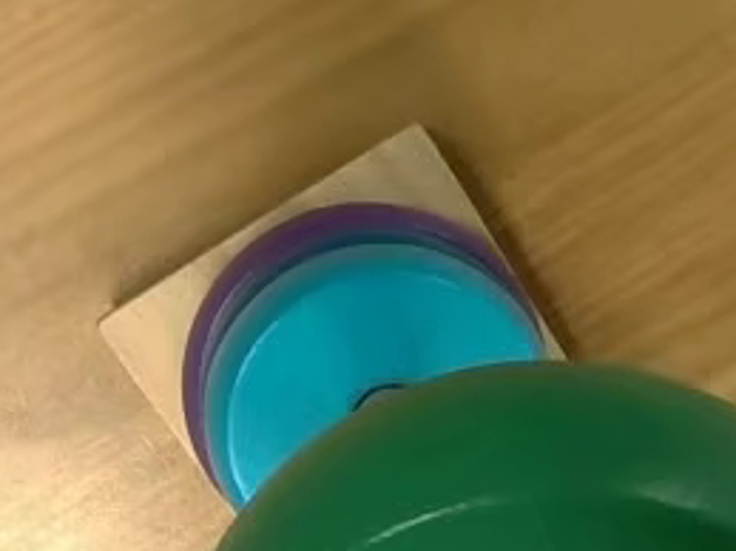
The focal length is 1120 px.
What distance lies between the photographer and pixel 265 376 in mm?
203

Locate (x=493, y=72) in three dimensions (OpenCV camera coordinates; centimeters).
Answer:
(3.1, -4.9, 27.3)

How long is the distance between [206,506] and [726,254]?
0.15 metres

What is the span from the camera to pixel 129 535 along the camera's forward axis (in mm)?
272

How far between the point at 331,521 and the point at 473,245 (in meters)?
0.16

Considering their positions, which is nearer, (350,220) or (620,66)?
(350,220)

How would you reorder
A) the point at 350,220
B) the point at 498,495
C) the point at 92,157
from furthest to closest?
the point at 92,157 → the point at 350,220 → the point at 498,495

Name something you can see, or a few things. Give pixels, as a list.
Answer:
- stacked purple ring (208, 342)

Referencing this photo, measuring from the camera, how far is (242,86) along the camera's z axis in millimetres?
267

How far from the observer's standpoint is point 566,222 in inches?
10.92

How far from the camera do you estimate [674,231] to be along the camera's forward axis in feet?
0.92

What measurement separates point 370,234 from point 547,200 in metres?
0.07

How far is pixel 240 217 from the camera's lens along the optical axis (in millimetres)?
269

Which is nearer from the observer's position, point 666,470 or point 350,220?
point 666,470

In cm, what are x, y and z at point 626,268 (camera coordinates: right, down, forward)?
(6.6, -0.2, 28.0)

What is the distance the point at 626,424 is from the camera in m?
0.08

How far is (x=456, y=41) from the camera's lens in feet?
0.89
